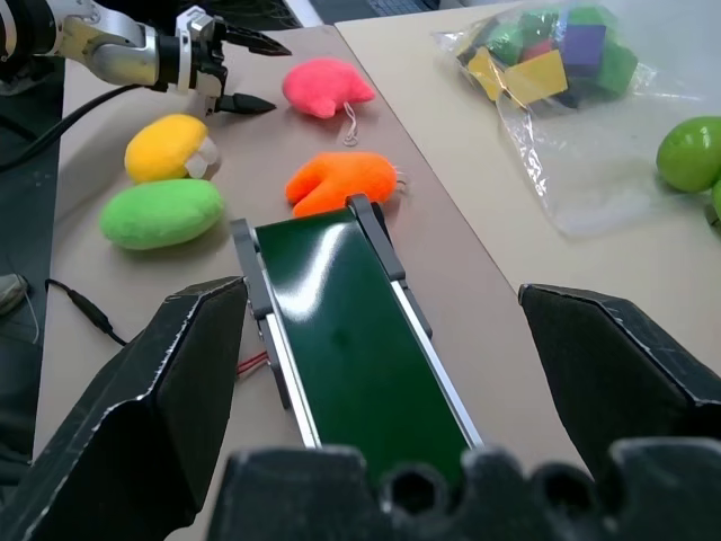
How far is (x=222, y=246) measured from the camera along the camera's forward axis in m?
0.405

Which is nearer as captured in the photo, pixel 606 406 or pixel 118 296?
pixel 606 406

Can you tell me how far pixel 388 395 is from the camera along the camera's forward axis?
0.910ft

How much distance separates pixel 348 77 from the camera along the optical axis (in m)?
0.514

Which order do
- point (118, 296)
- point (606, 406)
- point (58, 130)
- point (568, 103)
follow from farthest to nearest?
point (568, 103) > point (58, 130) > point (118, 296) > point (606, 406)

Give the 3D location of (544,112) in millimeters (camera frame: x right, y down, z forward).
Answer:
(232, -191, 536)

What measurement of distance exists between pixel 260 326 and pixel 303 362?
0.040 m

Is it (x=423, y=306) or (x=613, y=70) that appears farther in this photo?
(x=613, y=70)

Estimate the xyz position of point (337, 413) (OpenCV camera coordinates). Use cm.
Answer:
(-1.0, 8.7, 26.8)

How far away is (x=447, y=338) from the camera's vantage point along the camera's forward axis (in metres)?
0.367

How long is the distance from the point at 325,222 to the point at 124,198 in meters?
0.172

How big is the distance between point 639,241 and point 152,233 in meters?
0.459

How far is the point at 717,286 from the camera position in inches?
16.31

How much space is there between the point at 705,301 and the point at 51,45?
62.5 cm

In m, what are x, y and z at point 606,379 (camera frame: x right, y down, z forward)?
(0.041, 0.018, 0.071)

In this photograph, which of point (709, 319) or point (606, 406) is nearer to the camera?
point (606, 406)

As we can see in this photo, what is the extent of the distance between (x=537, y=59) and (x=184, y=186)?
42.9 cm

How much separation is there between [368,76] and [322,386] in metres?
0.462

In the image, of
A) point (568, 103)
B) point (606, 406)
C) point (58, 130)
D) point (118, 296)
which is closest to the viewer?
point (606, 406)

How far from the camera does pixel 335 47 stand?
630 millimetres

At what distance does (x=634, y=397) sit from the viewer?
0.065 m

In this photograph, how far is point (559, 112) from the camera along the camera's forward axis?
542mm

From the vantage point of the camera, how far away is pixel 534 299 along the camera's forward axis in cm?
9.8
